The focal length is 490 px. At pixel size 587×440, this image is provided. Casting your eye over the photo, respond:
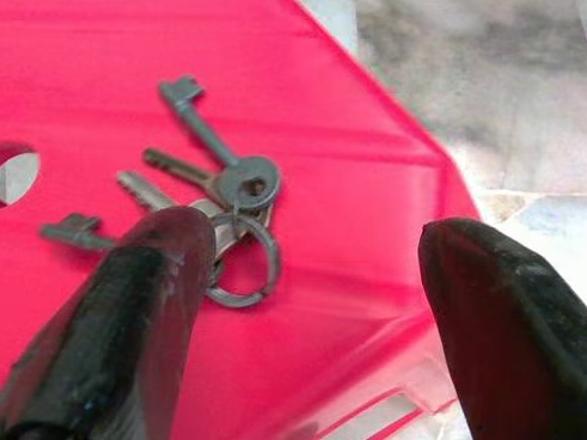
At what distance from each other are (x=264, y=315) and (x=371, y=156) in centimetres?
6.5

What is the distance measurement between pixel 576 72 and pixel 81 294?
81.6 cm

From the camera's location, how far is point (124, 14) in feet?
0.72

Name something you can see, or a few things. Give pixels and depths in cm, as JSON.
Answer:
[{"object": "keys", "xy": [251, 184], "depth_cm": 16.2}]

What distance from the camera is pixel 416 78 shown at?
743mm

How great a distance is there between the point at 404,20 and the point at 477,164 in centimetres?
29.0

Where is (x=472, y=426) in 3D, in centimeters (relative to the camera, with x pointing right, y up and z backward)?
(2.9, -3.3, -7.7)

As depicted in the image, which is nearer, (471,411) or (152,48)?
(471,411)

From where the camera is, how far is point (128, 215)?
0.17 metres

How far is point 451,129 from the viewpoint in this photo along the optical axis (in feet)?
2.28

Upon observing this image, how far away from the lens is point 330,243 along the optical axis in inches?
5.98

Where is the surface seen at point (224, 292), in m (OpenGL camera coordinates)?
(-0.021, -0.022, -0.146)

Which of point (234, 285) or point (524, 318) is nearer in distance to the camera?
point (524, 318)

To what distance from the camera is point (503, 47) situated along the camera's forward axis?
74.4cm

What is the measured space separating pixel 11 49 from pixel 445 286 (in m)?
0.23

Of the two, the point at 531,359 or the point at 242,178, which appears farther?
the point at 242,178

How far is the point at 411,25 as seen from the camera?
0.79m

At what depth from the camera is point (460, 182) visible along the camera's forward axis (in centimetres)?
16.2
